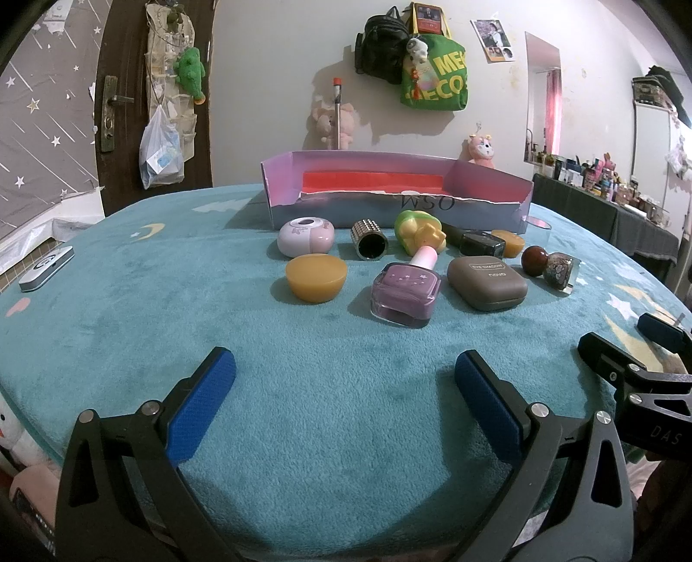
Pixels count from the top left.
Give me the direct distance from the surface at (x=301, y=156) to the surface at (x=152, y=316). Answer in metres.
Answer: Going straight from the surface at (x=301, y=156) to the surface at (x=152, y=316) covers 0.366 m.
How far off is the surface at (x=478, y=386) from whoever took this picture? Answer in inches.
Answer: From where the picture was taken, the surface at (x=478, y=386) is about 3.3 in away.
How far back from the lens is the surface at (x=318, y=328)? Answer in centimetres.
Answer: From the lens, the surface at (x=318, y=328) is about 13.5 cm away.
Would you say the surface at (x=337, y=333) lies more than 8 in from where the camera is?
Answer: no
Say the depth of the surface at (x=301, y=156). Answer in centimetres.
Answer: From where the picture was taken, the surface at (x=301, y=156) is about 41.7 cm away.
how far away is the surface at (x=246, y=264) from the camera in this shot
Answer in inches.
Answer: In this image, the depth of the surface at (x=246, y=264) is roughly 7.7 in.
